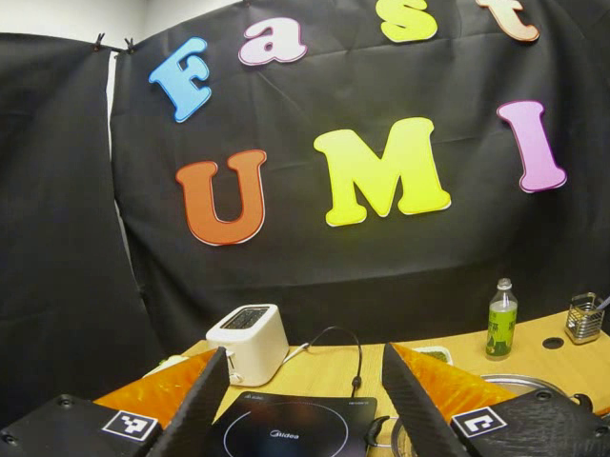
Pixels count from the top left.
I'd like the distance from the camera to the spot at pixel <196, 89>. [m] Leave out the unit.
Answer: 0.855
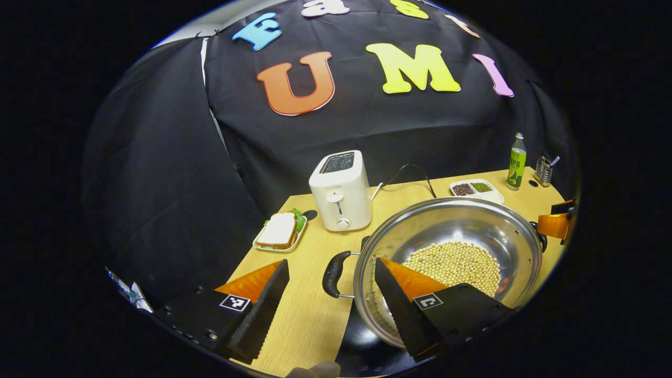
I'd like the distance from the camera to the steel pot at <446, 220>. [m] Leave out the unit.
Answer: 0.225
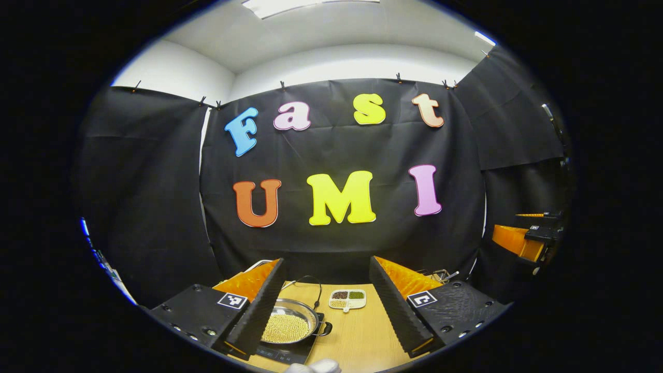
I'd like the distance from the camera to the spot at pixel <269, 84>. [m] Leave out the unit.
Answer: 0.982
